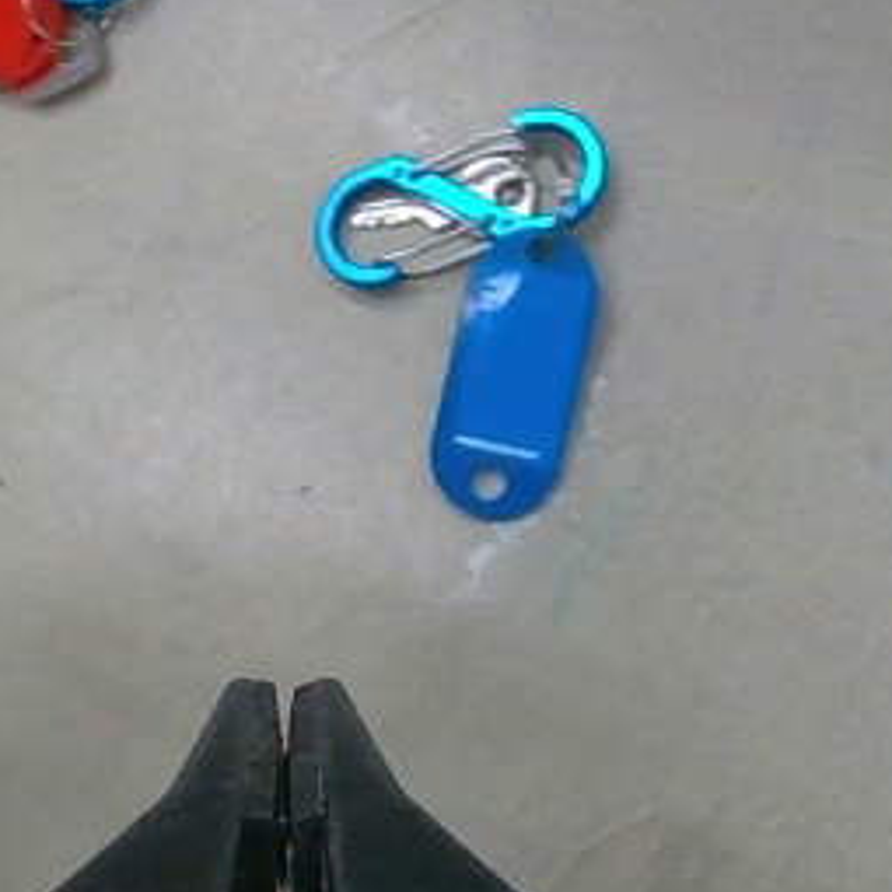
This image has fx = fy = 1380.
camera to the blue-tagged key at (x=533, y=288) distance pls 229 mm
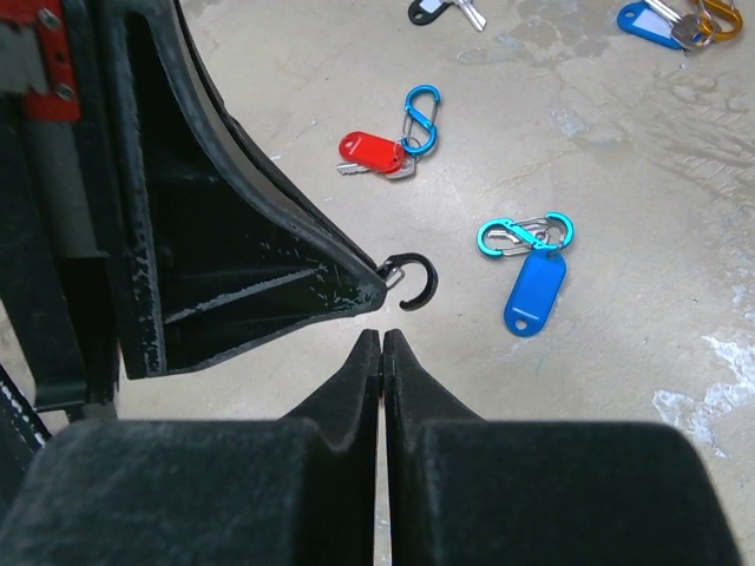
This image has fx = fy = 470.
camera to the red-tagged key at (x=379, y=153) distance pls 296 mm
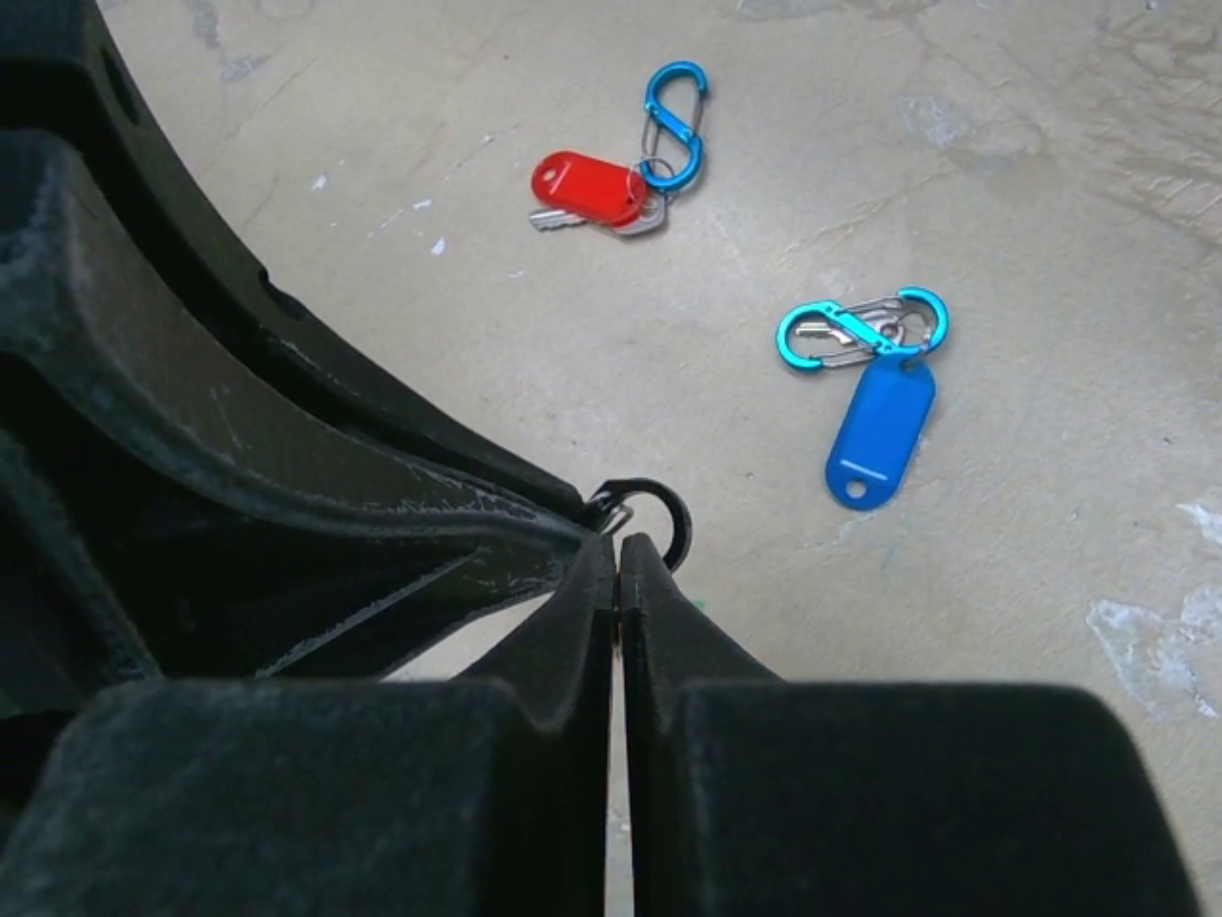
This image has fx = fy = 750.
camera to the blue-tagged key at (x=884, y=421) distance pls 225 mm
